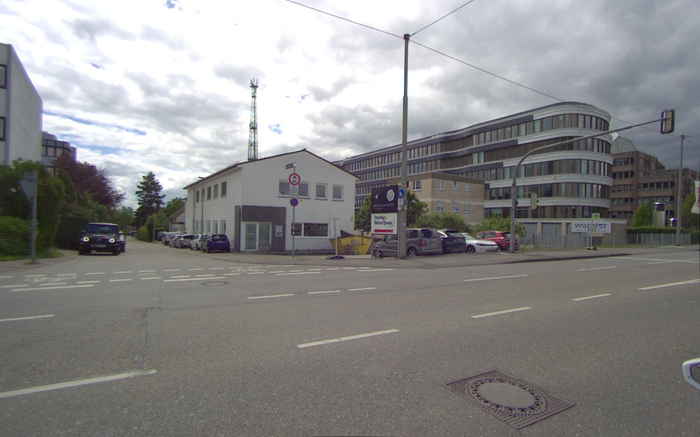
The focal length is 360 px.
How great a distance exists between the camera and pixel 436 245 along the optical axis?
18273mm

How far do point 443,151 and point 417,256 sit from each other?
2476 inches

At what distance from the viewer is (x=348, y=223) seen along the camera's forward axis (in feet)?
112

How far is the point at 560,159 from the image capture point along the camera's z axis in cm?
5642

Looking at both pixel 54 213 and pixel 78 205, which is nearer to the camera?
pixel 54 213

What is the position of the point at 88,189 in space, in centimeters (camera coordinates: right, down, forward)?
(-2555, -296, 3471)

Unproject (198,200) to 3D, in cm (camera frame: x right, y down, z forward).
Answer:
(-1768, -223, 4121)

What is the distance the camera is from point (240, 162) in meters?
28.3

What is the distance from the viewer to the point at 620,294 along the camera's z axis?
25.1 feet

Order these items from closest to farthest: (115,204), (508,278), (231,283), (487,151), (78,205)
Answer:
(231,283)
(508,278)
(78,205)
(115,204)
(487,151)

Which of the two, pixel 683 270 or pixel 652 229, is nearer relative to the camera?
pixel 683 270

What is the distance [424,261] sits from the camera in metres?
15.4

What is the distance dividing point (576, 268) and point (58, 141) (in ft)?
278

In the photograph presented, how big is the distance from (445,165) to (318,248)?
167ft

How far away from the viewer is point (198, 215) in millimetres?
41288

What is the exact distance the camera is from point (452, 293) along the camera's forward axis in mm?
7982

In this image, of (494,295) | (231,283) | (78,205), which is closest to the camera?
(494,295)

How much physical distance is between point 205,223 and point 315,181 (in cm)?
1452

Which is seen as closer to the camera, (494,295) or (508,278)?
(494,295)

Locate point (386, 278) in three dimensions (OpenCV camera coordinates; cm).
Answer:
(96, 157, 1015)

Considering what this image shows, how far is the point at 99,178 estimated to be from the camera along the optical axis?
3727 cm

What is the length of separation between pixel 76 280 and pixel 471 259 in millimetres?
14234

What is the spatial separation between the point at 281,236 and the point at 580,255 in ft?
69.5
